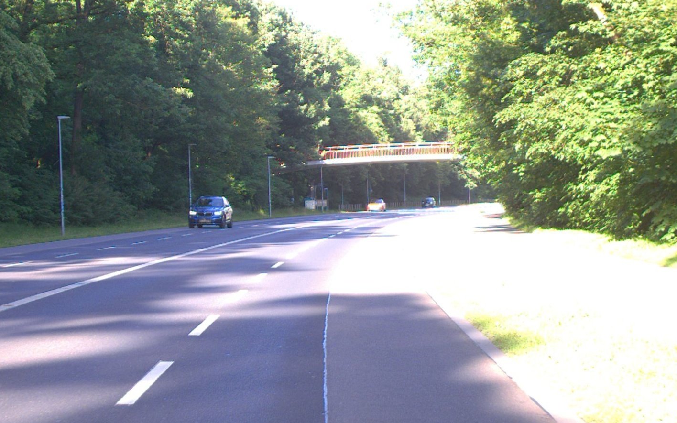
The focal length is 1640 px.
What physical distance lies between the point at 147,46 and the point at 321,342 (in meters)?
62.8

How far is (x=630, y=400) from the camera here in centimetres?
1247

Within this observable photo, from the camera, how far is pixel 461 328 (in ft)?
65.6

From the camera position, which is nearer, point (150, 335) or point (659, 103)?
point (150, 335)

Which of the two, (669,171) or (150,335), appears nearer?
(150,335)

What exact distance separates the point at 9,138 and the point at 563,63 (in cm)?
3361

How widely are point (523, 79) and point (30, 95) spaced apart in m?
21.8

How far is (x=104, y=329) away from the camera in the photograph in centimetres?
1887

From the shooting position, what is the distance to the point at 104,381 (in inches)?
539

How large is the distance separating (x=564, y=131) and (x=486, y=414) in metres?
41.7

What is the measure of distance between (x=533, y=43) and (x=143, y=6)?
25.3m

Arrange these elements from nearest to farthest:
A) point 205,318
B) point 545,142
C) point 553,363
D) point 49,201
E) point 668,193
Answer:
point 553,363, point 205,318, point 668,193, point 545,142, point 49,201

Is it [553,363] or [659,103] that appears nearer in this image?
[553,363]

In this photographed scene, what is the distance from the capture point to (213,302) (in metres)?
24.0

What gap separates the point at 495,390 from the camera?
13446 mm

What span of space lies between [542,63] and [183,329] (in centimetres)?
3309

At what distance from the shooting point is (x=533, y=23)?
199ft

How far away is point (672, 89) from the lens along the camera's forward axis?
114 feet

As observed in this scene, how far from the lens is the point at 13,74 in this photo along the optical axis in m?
61.7

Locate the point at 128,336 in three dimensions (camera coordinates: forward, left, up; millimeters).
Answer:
(18203, 2339, -1377)

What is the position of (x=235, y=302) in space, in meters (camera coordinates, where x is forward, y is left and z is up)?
(24.14, 1.51, -1.33)

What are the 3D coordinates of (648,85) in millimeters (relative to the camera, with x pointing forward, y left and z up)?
(37701, -7115, 2870)

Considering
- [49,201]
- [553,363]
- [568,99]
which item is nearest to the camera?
[553,363]
